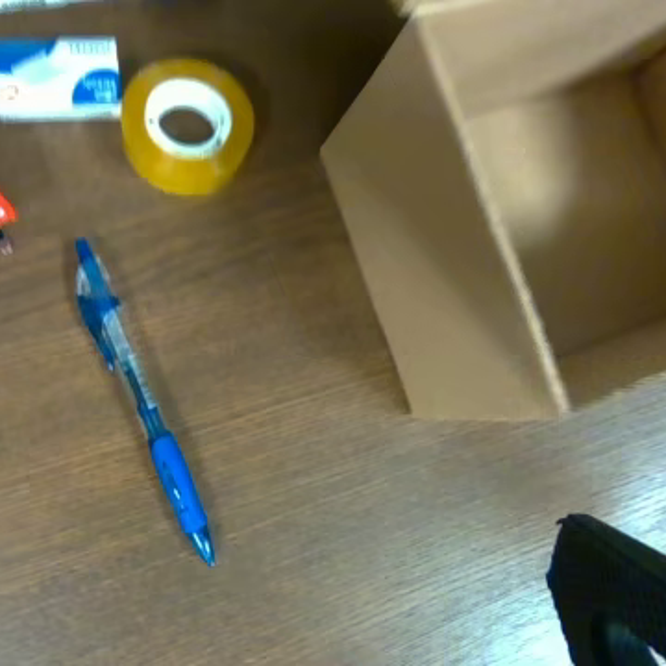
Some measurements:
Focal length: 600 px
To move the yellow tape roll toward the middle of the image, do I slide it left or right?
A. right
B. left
A

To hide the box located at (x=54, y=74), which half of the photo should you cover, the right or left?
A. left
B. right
A

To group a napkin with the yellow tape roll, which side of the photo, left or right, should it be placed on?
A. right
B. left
B

